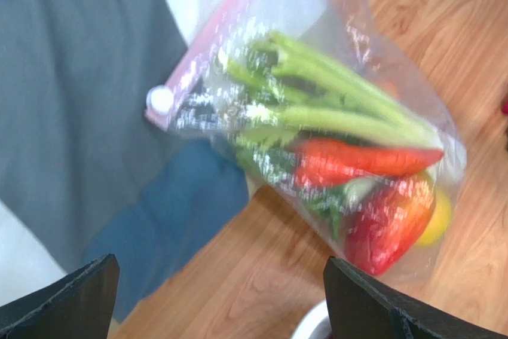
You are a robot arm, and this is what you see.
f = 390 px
(1) Please say distance from gripper finger tip until the pink zipper located at (195,63).
Solution: 17.0 centimeters
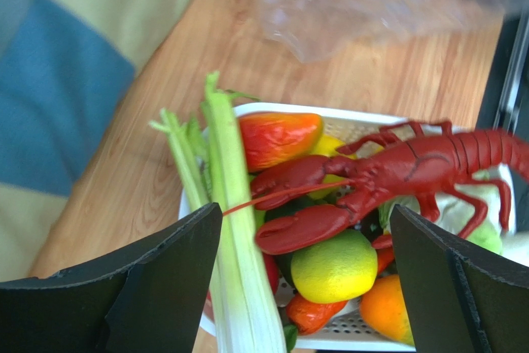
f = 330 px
(2) Please say distance from gripper finger tip until the bag located at (315,18).
Solution: 38.3 centimeters
